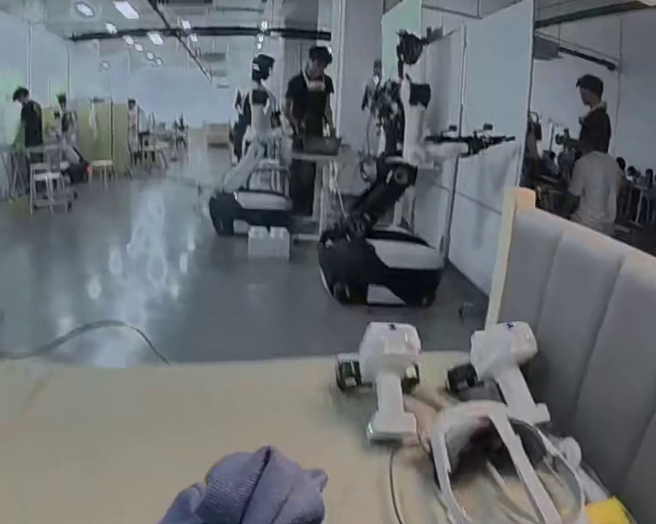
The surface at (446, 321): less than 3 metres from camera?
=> Yep.
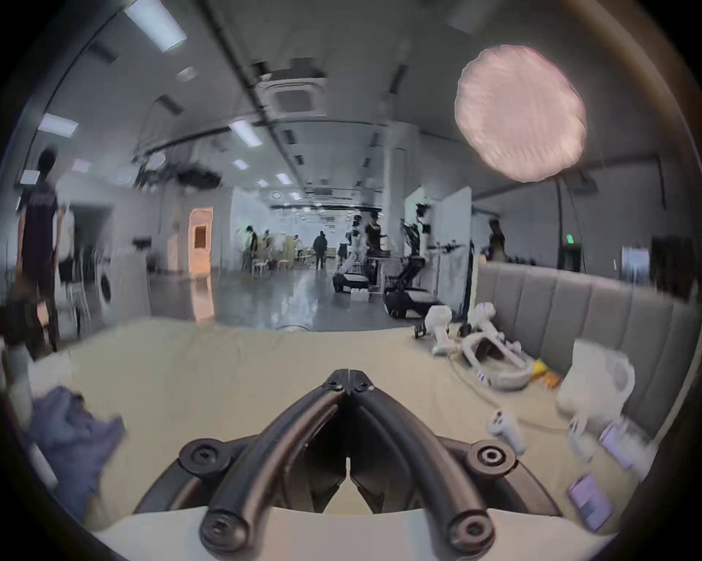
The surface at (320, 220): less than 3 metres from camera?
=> Nope.
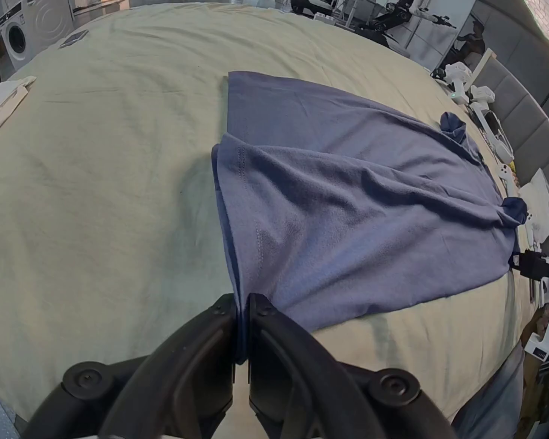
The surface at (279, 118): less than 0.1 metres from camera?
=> Nope.
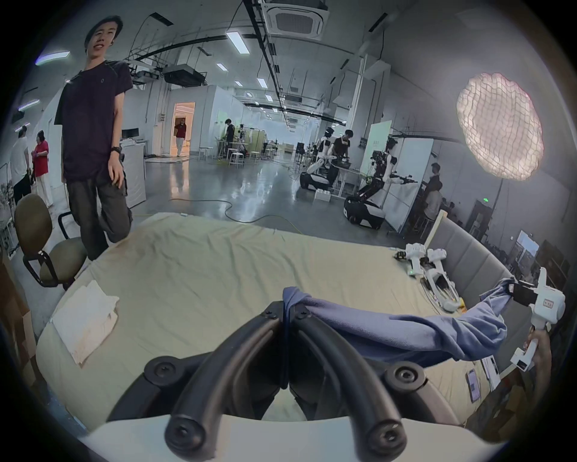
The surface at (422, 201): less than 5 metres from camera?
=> Yep.
